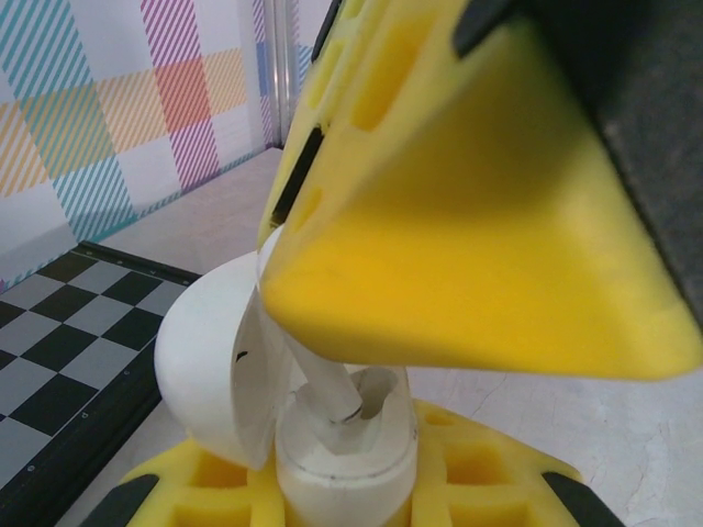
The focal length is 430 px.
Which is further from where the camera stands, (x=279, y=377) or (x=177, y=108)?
(x=177, y=108)

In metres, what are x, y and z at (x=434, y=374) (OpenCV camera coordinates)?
(0.079, 0.097, 0.380)

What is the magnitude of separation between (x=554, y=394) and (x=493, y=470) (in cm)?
35.1

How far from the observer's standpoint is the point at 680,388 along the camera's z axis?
14.91 inches

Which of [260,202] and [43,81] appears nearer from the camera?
[43,81]

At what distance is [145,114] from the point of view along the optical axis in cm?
57.0

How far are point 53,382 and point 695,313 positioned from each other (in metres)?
0.375

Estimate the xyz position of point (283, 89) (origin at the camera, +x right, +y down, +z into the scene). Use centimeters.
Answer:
(-11.1, -31.7, 77.8)

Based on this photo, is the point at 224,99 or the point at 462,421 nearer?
the point at 462,421

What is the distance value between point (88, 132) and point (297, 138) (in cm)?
55.7

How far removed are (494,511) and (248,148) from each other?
788 mm

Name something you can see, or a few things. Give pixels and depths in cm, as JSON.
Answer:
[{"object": "case", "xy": [341, 478], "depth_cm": 5.1}]

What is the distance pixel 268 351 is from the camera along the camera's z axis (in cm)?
6.5

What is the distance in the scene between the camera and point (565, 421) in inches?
13.66

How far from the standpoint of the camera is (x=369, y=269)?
35mm

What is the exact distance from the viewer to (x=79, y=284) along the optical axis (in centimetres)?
39.7

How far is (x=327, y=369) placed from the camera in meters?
0.060

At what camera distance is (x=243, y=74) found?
0.711 m
